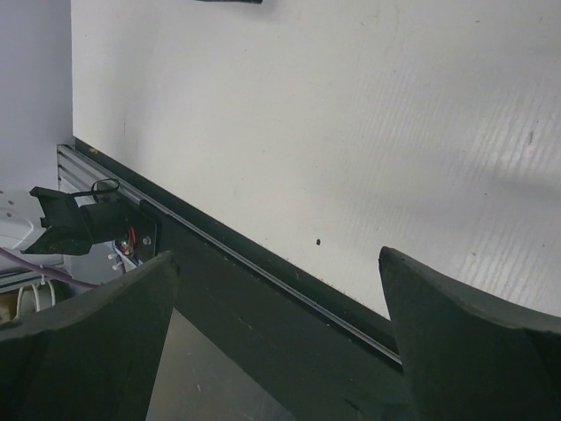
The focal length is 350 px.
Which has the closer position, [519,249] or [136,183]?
[519,249]

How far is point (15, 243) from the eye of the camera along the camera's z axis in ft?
1.381

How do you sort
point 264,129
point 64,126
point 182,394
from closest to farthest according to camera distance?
point 264,129 < point 182,394 < point 64,126

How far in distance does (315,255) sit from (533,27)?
23.2 cm

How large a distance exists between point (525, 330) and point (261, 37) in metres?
0.346

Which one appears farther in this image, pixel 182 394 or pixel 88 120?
pixel 88 120

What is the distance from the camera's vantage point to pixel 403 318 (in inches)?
4.69

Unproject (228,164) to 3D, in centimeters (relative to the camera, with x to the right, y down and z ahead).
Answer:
(-6.0, -5.3, 39.8)

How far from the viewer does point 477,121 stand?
0.754 feet

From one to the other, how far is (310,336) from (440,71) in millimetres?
263

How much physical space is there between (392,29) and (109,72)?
471mm

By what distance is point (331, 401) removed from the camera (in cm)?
34.0

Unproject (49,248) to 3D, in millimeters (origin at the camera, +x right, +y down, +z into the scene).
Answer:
(-305, 50, 453)

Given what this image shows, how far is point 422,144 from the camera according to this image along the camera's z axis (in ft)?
0.836

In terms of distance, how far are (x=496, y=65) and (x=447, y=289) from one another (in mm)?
193

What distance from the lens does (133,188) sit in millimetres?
558

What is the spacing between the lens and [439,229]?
255 mm

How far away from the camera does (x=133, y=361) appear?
0.103 metres

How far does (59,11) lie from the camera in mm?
660

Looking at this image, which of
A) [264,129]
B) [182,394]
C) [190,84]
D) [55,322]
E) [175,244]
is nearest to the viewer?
[55,322]

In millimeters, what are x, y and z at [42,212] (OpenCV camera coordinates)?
(-304, 2, 438)

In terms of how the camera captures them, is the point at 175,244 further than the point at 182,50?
Yes

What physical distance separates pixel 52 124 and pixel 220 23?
0.537m
